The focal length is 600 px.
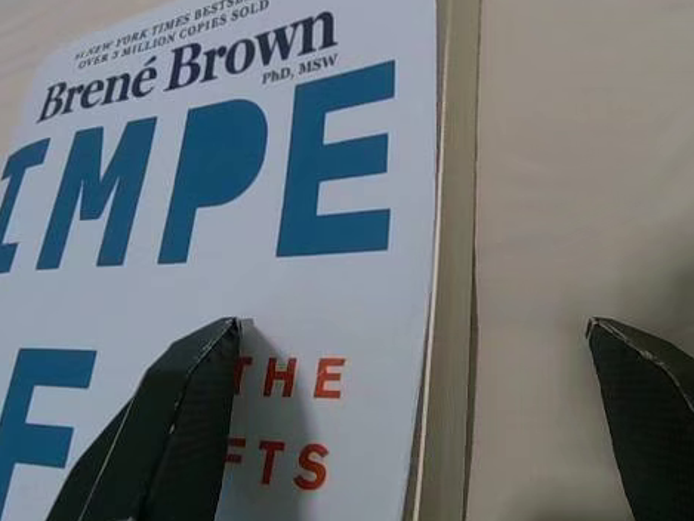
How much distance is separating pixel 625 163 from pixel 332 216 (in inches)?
2.32

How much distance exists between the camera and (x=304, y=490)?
0.098 metres

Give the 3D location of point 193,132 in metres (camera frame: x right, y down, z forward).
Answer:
(-0.037, -0.031, 0.146)

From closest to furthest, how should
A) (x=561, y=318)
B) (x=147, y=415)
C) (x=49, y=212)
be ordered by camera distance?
(x=147, y=415) → (x=561, y=318) → (x=49, y=212)

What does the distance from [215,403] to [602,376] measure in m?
0.064

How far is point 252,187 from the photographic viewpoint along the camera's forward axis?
129 mm

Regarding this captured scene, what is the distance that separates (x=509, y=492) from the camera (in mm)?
106

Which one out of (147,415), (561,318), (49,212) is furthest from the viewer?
(49,212)

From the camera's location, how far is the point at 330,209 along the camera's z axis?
0.370 feet

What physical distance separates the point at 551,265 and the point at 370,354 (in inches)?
1.70

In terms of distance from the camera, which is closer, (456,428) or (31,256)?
(456,428)

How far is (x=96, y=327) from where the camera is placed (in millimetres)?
130

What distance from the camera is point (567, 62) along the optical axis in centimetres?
13.1

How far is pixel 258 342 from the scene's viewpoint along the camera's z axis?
109 mm

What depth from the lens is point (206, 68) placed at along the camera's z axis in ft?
0.500

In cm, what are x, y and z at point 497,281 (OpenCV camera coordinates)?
(3.1, 0.4, 12.1)

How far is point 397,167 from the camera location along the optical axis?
0.356ft

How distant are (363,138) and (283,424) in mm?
54

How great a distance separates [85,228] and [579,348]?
0.374 feet

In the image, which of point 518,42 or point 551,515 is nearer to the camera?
point 551,515

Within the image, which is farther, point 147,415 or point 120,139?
point 120,139

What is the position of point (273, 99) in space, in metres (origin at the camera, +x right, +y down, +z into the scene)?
(-0.017, -0.036, 0.135)

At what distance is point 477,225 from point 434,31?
4.0cm
